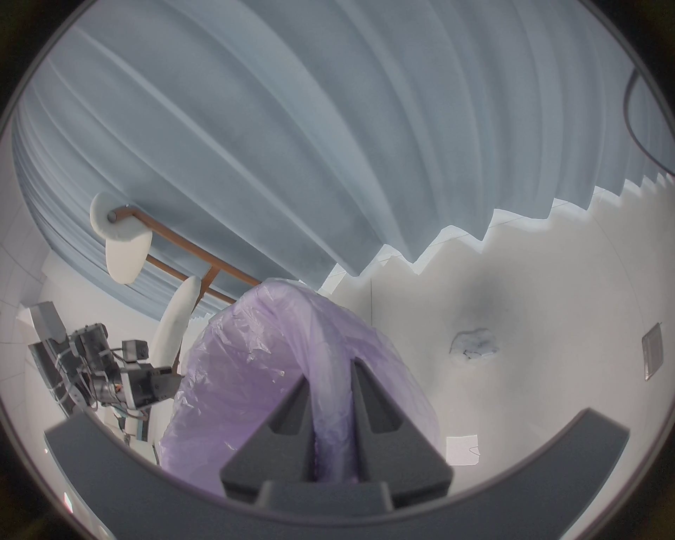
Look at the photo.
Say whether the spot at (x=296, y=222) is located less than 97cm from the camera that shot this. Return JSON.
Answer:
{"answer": true}
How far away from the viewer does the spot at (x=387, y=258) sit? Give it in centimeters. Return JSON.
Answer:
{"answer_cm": 63.5}
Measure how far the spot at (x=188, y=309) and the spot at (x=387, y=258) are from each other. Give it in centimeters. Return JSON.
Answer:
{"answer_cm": 63.2}
